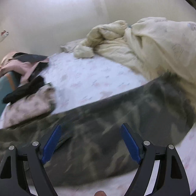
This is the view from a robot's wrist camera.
distance from camera to the pink garment near (24, 66)?
Options: 177 centimetres | 106 centimetres | 38 centimetres | 63 centimetres
Answer: 63 centimetres
What depth would a depth sensor at the camera report for the camouflage pants near (110, 120)?
Options: 13 centimetres | 6 centimetres | 60 centimetres | 28 centimetres
Answer: 28 centimetres
Would you say the bed near (83, 75) or the duvet near (163, 49) is farther from the camera?
Options: the duvet | the bed
Answer: the bed
How much distance separates the camera from point (76, 133)?
Options: 39 centimetres | 78 centimetres | 55 centimetres | 27 centimetres
Answer: 27 centimetres
I need to know which of the black garment near (25, 89) and point (38, 39) is farther from the camera.
Options: the black garment near (25, 89) | point (38, 39)
Answer: point (38, 39)
Estimate the camera's range to point (132, 118).
Options: 6 centimetres | 56 centimetres | 12 centimetres | 26 centimetres
Answer: 26 centimetres
